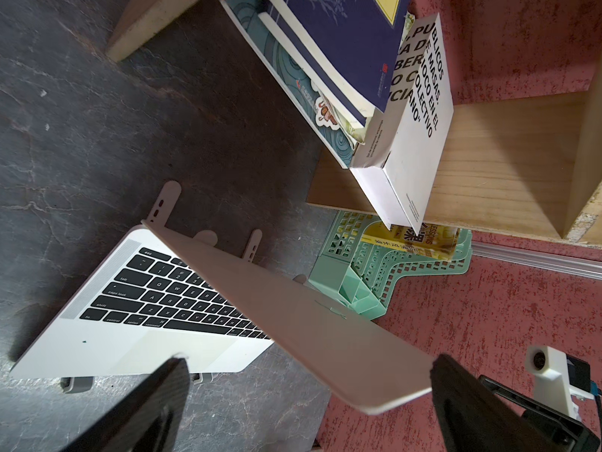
Compute the depth of the spot at pixel x=98, y=15 in camera coordinates.
Answer: 27.1 centimeters
Does the spot at pixel x=73, y=176 or the spot at pixel x=254, y=261 sit farther from the camera?
Answer: the spot at pixel x=254, y=261
How far is the spot at pixel x=21, y=320 from where the picture was taken?
Answer: 26.4 centimeters
If I'm looking through this camera, how far away is the spot at pixel x=486, y=361?
Answer: 68.9 centimeters
distance camera the spot at pixel x=62, y=97
Answer: 26.1 centimeters
From this vantage point, how far off is the spot at pixel x=28, y=92?
Answer: 24.4 centimeters
If you measured straight from the spot at pixel x=73, y=176 to the spot at pixel x=28, y=92 with a ruler, what would you get?
Answer: 7.6 centimeters
How far apart, point to point, are the spot at pixel x=254, y=261 and the spot at pixel x=486, y=361?
Answer: 69.9 centimeters
